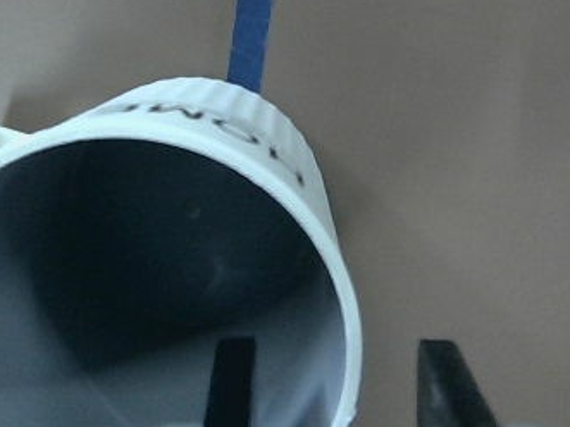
From where this photo was taken, how far away is the cup located at (x=49, y=358)? A rough figure will do.
=> 18 centimeters
Sideways adjustment for the cup located at (x=49, y=358)? A rough figure will do.
=> Left 6 centimeters
